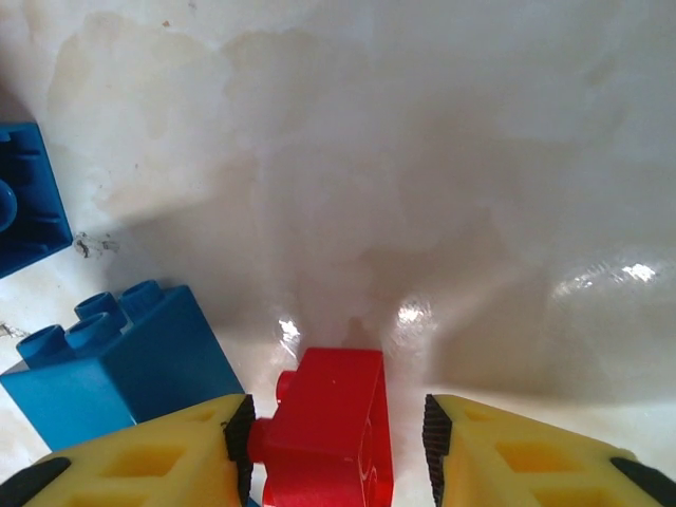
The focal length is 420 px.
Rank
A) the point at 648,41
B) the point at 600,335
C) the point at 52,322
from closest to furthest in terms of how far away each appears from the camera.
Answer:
the point at 648,41, the point at 600,335, the point at 52,322

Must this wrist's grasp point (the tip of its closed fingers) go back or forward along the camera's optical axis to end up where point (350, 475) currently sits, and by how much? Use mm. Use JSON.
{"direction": "back", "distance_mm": 17}

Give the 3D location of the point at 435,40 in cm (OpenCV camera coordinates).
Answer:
(1.7, -3.8, 7.1)

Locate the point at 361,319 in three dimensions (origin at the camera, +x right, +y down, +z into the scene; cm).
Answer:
(0.6, 1.5, 9.9)

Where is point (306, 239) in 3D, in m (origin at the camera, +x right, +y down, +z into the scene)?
(-0.007, -0.004, 0.093)

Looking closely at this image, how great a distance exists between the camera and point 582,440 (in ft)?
0.223

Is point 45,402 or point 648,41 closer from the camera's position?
point 648,41

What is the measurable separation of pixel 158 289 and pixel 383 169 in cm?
6.3

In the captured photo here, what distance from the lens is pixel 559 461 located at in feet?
0.216

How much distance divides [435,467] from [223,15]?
0.099m

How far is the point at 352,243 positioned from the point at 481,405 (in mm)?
42

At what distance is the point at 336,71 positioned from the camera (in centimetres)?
7.7

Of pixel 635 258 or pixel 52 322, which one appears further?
pixel 52 322

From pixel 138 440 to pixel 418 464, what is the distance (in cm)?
7.6

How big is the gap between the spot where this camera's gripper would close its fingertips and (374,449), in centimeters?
1.4

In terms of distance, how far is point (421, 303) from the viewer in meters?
0.093

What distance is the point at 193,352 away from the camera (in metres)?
0.104

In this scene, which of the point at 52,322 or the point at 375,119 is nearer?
the point at 375,119

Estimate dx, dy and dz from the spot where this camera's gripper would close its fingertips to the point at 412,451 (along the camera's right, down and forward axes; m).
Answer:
(0.020, 0.017, 0.019)

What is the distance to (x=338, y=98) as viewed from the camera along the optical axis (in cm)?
7.9

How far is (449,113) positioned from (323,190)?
2.9cm

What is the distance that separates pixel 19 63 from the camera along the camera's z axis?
9.3cm

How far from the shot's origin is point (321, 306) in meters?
0.100

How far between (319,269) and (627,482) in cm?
6.5

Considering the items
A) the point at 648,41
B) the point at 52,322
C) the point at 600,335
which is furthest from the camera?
the point at 52,322

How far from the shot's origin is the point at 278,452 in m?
0.079

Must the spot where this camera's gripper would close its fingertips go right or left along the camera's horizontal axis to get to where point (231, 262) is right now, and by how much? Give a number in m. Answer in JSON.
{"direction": "left", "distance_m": 0.026}
